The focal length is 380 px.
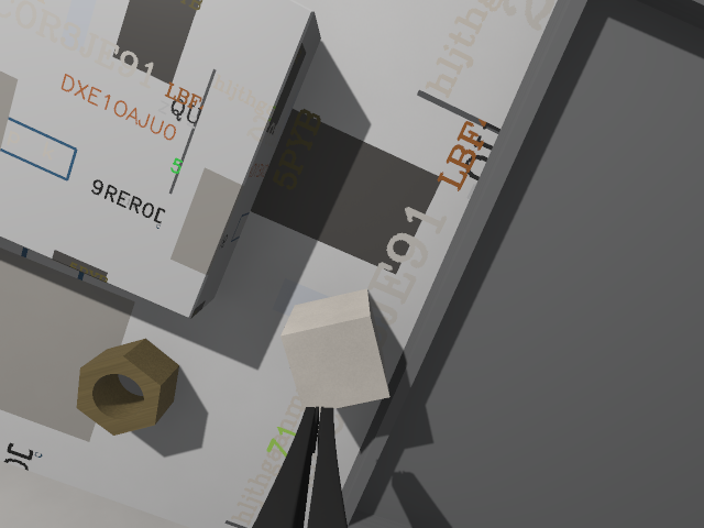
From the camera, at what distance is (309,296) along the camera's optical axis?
19.4cm

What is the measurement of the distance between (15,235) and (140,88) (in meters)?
0.081

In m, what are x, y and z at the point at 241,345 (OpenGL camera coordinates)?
(-0.058, -0.043, -0.201)

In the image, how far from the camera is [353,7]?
16.4cm

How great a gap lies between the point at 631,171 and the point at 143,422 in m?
0.261

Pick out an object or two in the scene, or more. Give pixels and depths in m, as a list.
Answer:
- cube (336, 352): 0.160 m
- box (144, 132): 0.148 m
- nut (119, 400): 0.199 m

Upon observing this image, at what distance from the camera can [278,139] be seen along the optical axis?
0.572 feet

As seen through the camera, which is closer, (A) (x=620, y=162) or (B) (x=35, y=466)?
(A) (x=620, y=162)

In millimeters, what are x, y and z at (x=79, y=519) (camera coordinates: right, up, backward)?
(-346, -325, -487)

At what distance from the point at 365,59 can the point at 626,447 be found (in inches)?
9.52

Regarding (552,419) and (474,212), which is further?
(552,419)

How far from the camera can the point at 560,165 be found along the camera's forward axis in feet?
0.576

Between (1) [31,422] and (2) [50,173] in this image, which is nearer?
(2) [50,173]

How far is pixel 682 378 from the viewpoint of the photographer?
0.655 feet

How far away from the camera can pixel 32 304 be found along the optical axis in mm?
196

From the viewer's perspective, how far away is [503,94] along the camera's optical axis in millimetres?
172

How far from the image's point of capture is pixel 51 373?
20.5cm

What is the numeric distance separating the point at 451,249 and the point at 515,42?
0.308ft
